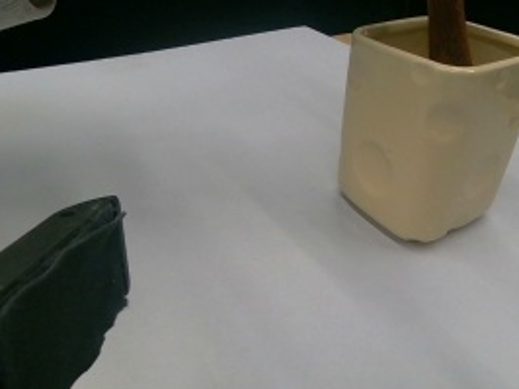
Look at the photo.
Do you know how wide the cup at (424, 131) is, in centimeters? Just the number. 9.9
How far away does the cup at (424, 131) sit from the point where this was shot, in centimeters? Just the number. 20.7
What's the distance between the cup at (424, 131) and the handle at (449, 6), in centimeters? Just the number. 7.0
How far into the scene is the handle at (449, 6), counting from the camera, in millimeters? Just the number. 221
